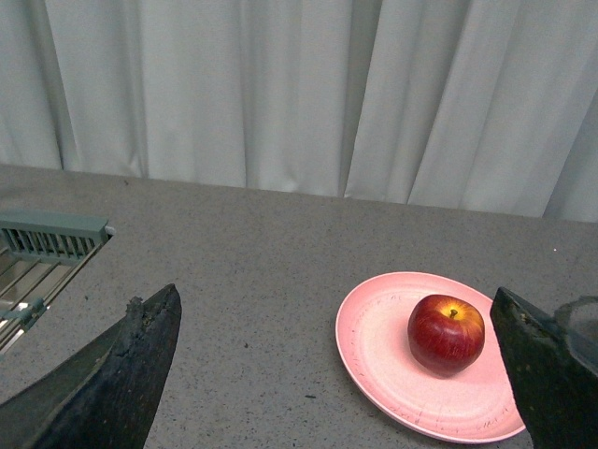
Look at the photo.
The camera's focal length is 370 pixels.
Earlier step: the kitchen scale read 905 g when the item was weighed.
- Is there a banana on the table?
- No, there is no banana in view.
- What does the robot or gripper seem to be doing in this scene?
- It seems to be handling a piece of fruit at a tabletop dish.
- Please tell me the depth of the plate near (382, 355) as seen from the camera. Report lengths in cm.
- approximately 42.6cm
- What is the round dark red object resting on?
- A pink plate
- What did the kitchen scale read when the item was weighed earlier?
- 905 g
